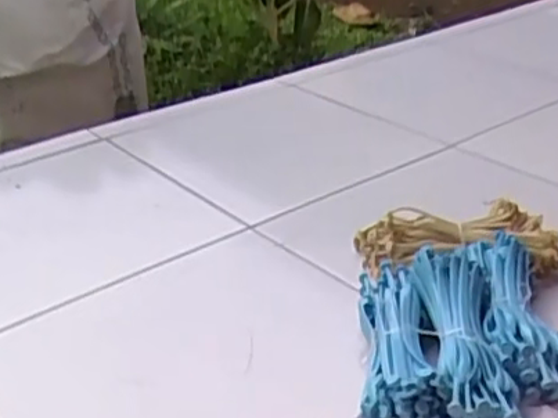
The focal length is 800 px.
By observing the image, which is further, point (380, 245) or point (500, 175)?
point (500, 175)

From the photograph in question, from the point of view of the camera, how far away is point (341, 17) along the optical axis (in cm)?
275.4

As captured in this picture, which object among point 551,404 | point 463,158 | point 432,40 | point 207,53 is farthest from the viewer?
point 207,53

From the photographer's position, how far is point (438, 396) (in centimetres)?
66.3

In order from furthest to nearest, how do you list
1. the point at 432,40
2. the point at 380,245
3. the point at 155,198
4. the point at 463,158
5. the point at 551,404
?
the point at 432,40 → the point at 463,158 → the point at 155,198 → the point at 380,245 → the point at 551,404

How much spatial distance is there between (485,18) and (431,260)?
1046 millimetres

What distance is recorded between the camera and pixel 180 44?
217.4cm

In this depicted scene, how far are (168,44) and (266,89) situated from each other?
32.84 inches

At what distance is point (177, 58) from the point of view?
211.8 cm

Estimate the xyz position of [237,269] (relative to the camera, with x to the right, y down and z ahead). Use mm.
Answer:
(-48, 70, 928)

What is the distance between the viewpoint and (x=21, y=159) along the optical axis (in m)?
1.210

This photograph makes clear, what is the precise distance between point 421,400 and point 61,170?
700mm

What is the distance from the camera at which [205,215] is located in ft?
3.599

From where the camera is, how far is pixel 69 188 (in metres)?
1.139

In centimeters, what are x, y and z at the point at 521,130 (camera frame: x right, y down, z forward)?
(39.2, -12.6, 129.4)

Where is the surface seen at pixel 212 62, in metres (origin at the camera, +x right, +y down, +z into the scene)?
(-0.177, -0.390, 2.148)

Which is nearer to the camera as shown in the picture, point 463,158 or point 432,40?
point 463,158

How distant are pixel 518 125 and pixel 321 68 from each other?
37.3cm

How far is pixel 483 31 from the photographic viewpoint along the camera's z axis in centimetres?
168.1

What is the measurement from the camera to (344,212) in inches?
44.42

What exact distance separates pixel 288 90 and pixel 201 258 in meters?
0.568

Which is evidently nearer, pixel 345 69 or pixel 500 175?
pixel 500 175

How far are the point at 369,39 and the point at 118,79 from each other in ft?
4.548
